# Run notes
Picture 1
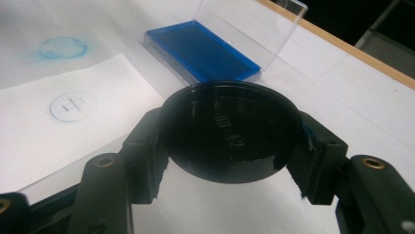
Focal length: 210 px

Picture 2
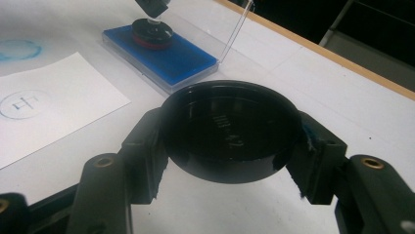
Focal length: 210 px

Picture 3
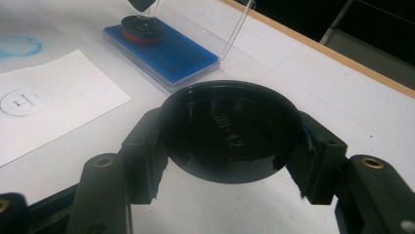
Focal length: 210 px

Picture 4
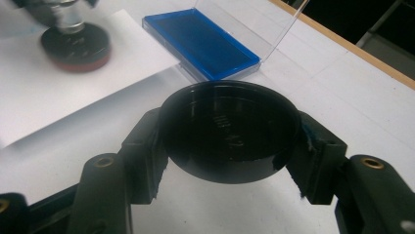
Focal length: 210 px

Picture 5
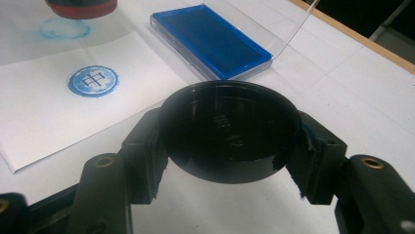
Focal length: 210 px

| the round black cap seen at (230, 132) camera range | 10 cm. |
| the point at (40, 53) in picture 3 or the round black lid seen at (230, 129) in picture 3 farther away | The point at (40, 53) in picture 3. |
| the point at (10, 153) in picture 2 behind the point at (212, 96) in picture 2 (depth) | 3 cm. |
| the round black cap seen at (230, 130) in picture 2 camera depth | 11 cm. |
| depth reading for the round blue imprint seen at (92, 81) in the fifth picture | 20 cm. |
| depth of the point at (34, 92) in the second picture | 21 cm. |
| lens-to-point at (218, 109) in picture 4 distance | 13 cm. |
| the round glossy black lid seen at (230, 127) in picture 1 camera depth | 11 cm. |
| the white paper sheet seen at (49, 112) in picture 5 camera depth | 17 cm. |
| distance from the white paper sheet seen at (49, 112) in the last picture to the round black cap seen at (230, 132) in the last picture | 15 cm. |
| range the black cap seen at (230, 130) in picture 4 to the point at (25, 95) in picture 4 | 17 cm. |
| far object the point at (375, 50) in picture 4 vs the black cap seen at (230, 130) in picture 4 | The point at (375, 50) in picture 4. |
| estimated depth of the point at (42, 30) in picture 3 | 27 cm. |
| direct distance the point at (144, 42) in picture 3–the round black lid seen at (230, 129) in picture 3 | 21 cm. |
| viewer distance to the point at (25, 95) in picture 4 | 17 cm. |
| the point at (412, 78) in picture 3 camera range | 135 cm. |
